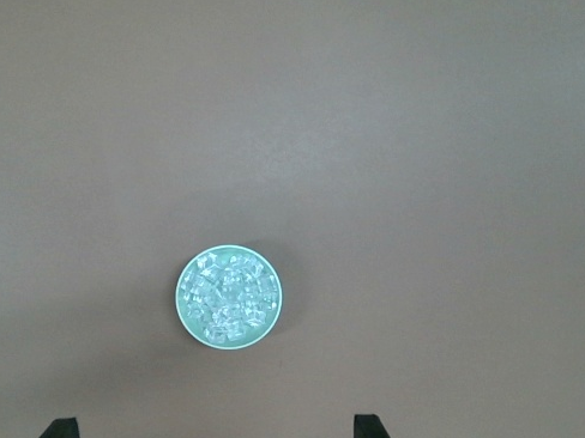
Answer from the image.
(1) In 3D, how far are the fingertips from the green bowl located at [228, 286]?
1) 441 millimetres
2) 703 millimetres
Solution: 1
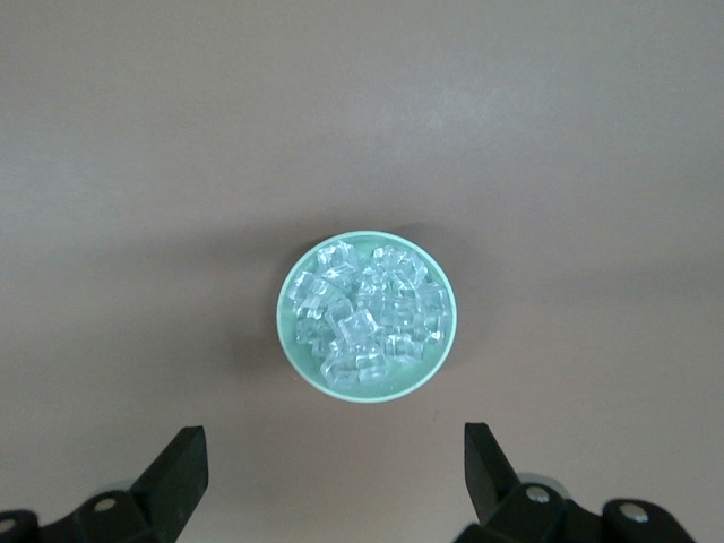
(2) In 3D, how far are the fingertips from the green bowl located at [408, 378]?
1) 388 millimetres
2) 805 millimetres
3) 187 millimetres
4) 90 millimetres
Solution: 3
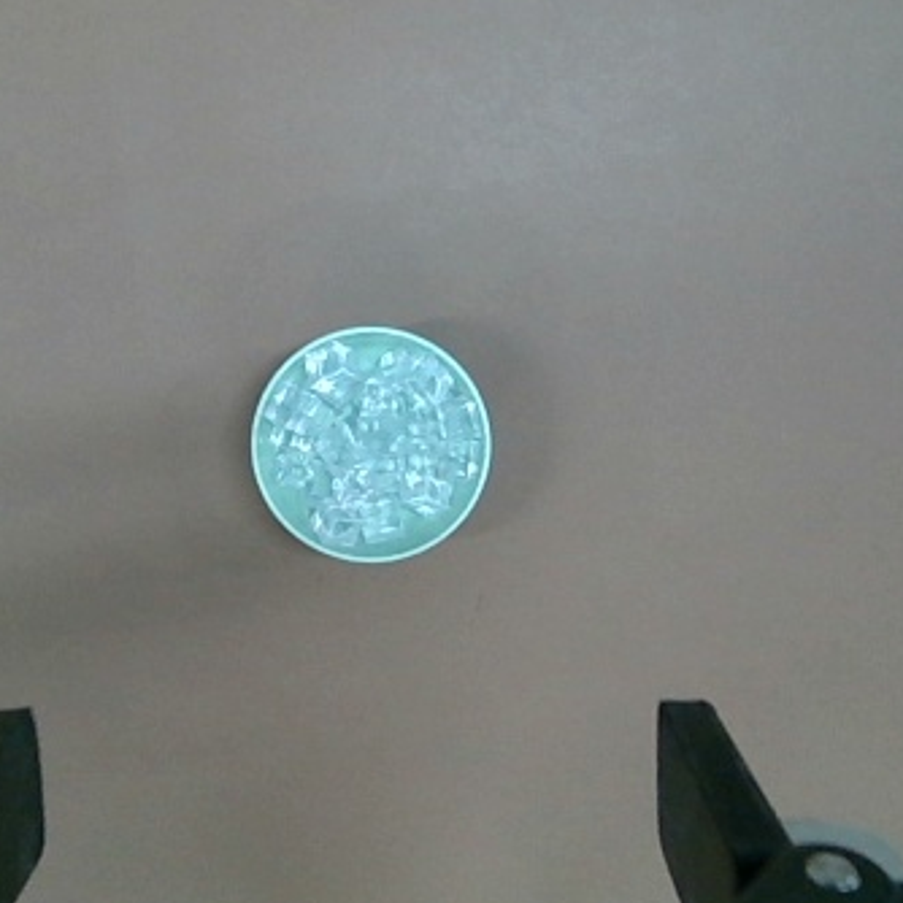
(3) In 3D, how far are the fingertips from the green bowl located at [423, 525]?
1) 1792 millimetres
2) 888 millimetres
3) 440 millimetres
4) 3616 millimetres
Solution: 3
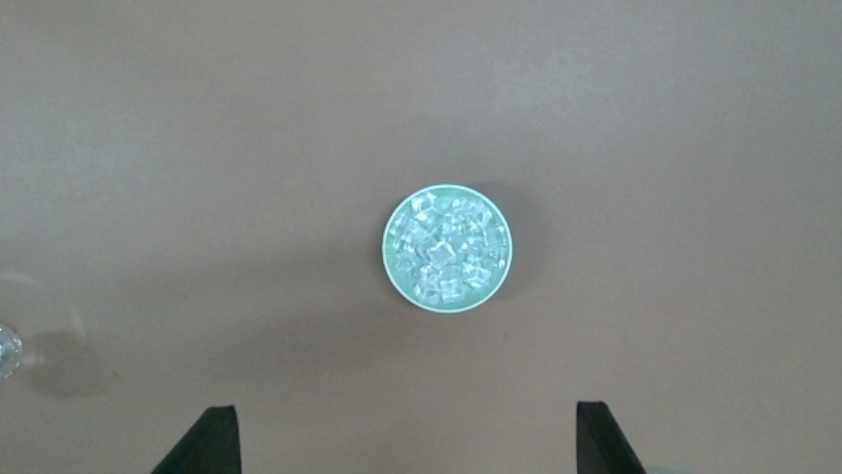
(4) In 3D, how far are the fingertips from the green bowl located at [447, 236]?
1) 251 millimetres
2) 447 millimetres
Solution: 2
